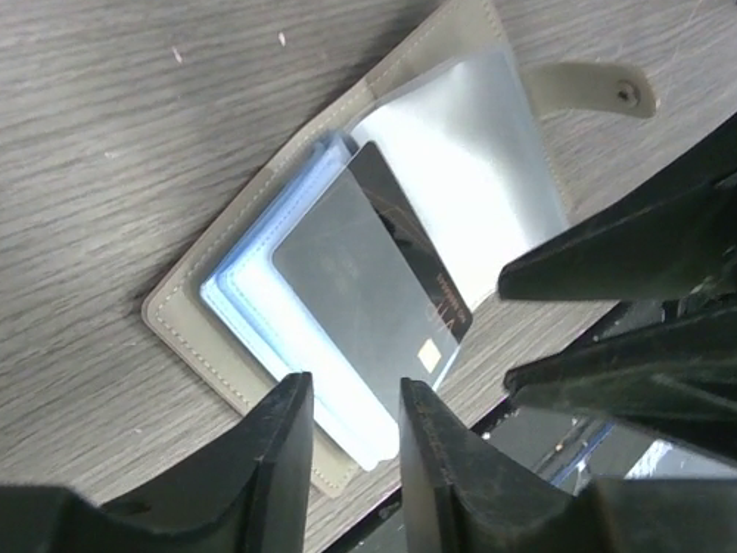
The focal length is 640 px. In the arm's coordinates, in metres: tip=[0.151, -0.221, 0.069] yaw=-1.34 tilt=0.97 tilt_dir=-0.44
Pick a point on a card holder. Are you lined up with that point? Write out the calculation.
Card holder: pixel (462, 31)
Where the gripper would land if lowered vertically: (225, 346)
Error right in the image ~ 0.086 m
Error up in the image ~ 0.101 m
Image right, in the arm's axes = (cos(yaw), sin(yaw)) = (cos(-1.34), sin(-1.34)) = (0.229, -0.973)
Image up, in the arm's axes = (-sin(yaw), cos(yaw)) = (0.973, 0.229)
Move = error right * image right + error up * image up = 0.086 * (0.229, -0.973) + 0.101 * (0.973, 0.229) = (0.118, -0.061) m
New position = tip + move = (0.151, -0.221) + (0.118, -0.061) = (0.269, -0.282) m
Length of the move = sqrt(0.118**2 + (-0.061)**2) = 0.133 m
Lined up (within 0.02 m)? 0.133 >= 0.02, so no
